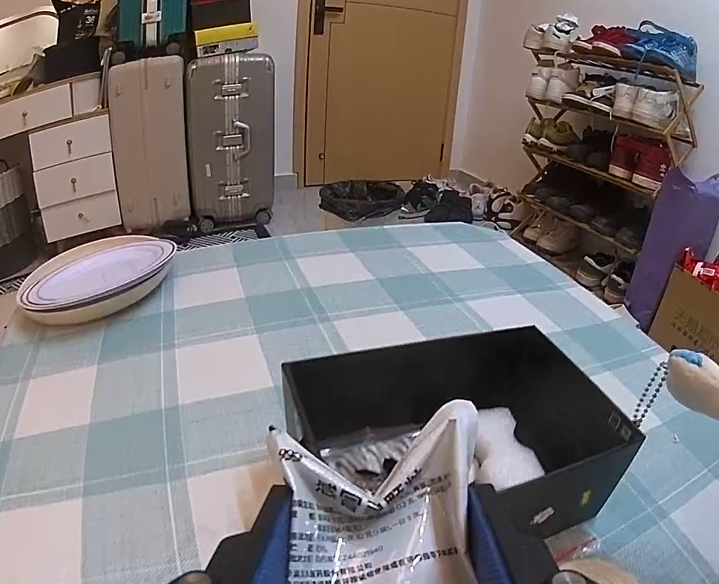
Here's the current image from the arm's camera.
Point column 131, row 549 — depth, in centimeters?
About 20.8 cm
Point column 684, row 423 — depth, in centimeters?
About 32.1 cm
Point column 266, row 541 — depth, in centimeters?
About 8.6 cm
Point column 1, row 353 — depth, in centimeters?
About 36.5 cm
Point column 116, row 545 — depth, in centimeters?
About 20.9 cm
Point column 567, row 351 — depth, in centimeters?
About 40.9 cm
